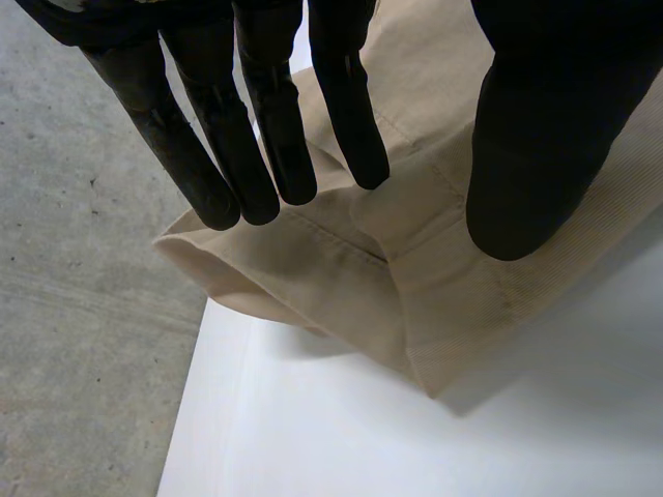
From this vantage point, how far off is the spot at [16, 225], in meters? Around 0.415 m.
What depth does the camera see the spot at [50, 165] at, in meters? Around 0.451 m.
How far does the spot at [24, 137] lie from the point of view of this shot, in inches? Around 17.4 in.
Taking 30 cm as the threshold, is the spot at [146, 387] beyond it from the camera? Yes.
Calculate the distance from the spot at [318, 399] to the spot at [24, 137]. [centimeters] Around 45.1 cm.
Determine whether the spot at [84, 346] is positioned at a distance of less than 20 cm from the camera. No.
